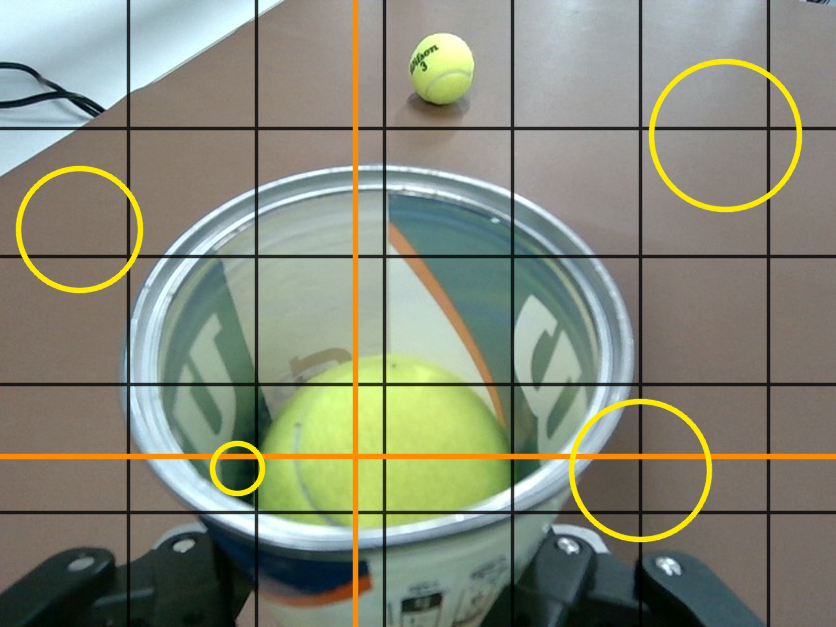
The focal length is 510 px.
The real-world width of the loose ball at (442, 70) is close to 6.5 centimetres.
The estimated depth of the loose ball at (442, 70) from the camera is 50.2 centimetres.
